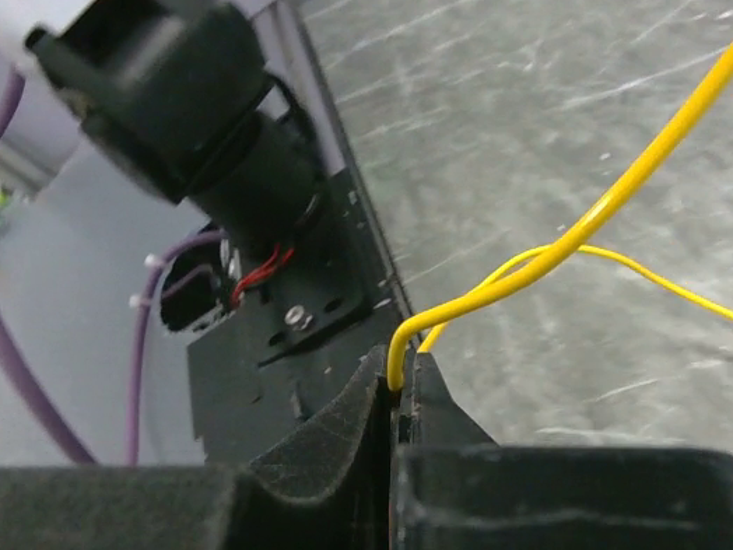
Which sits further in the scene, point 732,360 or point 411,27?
point 411,27

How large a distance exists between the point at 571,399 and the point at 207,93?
0.204 m

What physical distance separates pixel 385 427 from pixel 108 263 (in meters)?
0.423

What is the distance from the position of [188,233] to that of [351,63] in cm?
17.2

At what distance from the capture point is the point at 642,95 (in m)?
0.295

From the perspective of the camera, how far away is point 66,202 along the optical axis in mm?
571

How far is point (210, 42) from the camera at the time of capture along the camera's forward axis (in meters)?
0.273

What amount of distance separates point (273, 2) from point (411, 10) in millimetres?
185

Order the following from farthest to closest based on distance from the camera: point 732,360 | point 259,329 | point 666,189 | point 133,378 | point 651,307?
point 133,378 > point 259,329 > point 666,189 > point 651,307 > point 732,360

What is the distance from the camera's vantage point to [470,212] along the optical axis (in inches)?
12.34

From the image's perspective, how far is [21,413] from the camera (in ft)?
1.372

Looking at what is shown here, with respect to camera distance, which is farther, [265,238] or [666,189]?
[265,238]

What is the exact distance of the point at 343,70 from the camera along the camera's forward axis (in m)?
0.458

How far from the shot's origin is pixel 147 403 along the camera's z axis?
357 mm

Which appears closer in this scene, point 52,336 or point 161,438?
point 161,438

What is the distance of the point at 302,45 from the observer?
1.673 ft

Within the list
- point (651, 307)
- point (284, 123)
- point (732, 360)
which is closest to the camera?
point (732, 360)

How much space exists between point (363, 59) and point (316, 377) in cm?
25.9

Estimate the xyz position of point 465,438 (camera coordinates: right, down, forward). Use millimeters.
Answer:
(14, 23, 86)

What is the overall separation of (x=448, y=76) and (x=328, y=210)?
0.121m

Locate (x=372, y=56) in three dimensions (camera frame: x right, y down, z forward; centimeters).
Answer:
(0.6, -15.9, 44.9)

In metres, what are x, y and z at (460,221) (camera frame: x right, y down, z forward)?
(0.049, -0.027, 0.313)

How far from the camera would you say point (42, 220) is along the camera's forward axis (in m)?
0.575
